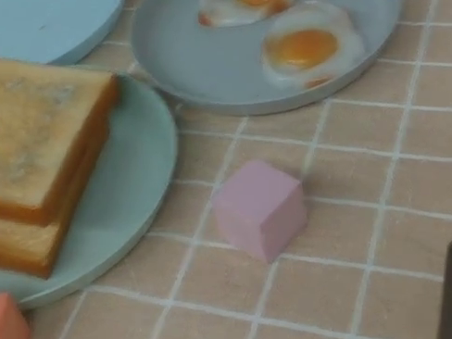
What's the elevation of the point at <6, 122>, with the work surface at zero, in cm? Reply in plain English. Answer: Relative to the work surface, the height of the point at <6, 122> is 5.1cm.
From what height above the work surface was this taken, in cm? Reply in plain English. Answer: The lens's height over the work surface is 36.7cm.
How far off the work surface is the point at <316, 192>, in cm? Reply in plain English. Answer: Relative to the work surface, the height of the point at <316, 192> is 0.0cm.
